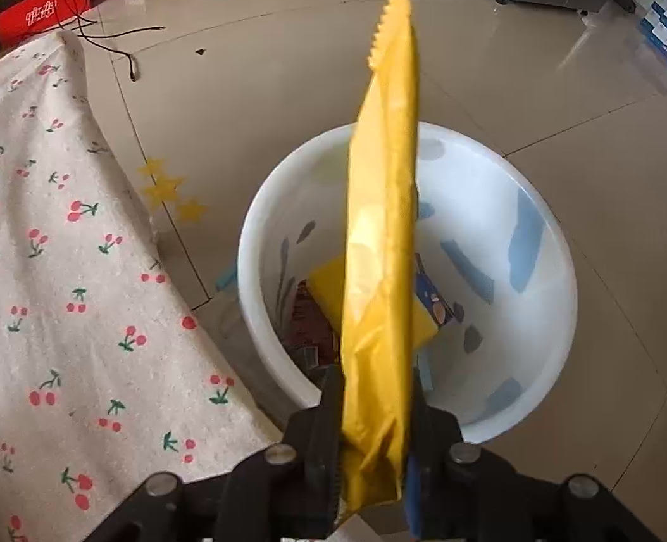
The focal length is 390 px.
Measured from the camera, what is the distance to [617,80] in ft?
3.390

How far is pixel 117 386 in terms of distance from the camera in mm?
135

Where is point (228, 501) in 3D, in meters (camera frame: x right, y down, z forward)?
(-0.021, 0.044, 0.064)

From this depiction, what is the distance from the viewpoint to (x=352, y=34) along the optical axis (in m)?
0.770

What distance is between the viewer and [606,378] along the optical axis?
520 mm

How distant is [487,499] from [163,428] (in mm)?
121

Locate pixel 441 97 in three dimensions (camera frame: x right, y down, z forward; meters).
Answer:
(0.213, -0.359, 0.721)

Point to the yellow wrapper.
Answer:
(381,289)

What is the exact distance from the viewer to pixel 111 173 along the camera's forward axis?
0.588ft

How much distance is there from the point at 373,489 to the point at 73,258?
0.524 ft

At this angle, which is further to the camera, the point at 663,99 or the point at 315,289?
the point at 663,99

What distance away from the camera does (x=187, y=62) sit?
65.3cm

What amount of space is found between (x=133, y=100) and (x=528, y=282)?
691 millimetres

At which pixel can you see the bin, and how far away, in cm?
[542, 277], 21.7 cm

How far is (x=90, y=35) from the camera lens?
2.182 feet

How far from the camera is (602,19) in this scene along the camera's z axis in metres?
1.404

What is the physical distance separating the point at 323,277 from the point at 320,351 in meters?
0.067

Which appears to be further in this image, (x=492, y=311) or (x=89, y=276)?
(x=492, y=311)

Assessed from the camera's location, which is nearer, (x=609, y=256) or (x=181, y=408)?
(x=181, y=408)
